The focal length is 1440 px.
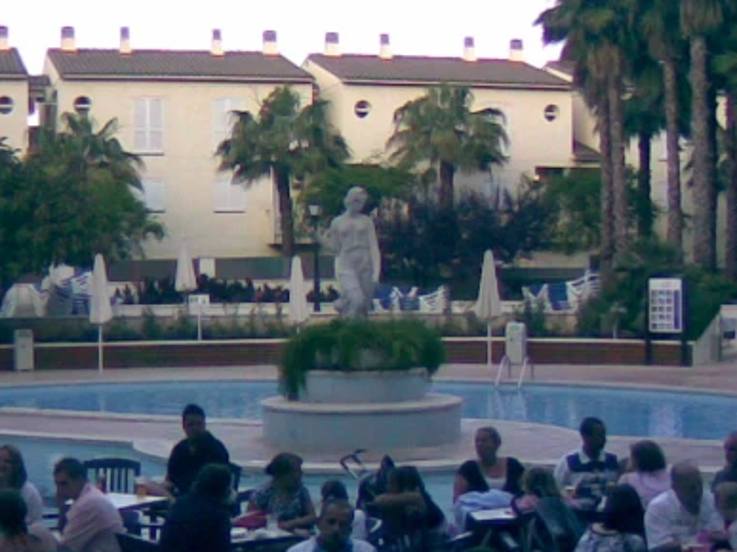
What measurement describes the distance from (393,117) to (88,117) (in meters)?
12.3

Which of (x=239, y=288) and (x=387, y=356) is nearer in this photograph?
(x=387, y=356)

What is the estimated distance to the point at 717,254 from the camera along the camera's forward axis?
48.4 meters

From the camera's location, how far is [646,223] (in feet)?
170

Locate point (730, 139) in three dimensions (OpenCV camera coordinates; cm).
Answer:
(1061, -398, 4308)

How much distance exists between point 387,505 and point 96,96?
50258 millimetres

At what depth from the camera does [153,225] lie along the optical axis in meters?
56.1

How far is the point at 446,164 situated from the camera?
184 ft

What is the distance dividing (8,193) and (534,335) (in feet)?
45.9

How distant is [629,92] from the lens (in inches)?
1852

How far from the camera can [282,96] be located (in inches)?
2180

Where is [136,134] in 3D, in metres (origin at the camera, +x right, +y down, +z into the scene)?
(-9.34, -5.70, 58.01)

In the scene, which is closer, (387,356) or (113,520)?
(113,520)

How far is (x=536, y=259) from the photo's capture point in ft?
192

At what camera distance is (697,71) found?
41.2m

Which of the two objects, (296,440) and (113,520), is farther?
(296,440)

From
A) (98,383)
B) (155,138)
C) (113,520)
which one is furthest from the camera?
(155,138)

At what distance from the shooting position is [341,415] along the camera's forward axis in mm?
18042

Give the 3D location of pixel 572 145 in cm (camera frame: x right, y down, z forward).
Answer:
(868, -554, 6235)

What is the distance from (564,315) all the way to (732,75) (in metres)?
8.40

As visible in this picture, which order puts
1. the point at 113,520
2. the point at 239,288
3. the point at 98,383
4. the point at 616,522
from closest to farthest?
the point at 616,522 → the point at 113,520 → the point at 98,383 → the point at 239,288

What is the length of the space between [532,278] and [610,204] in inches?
508

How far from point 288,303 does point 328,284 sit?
1057 cm
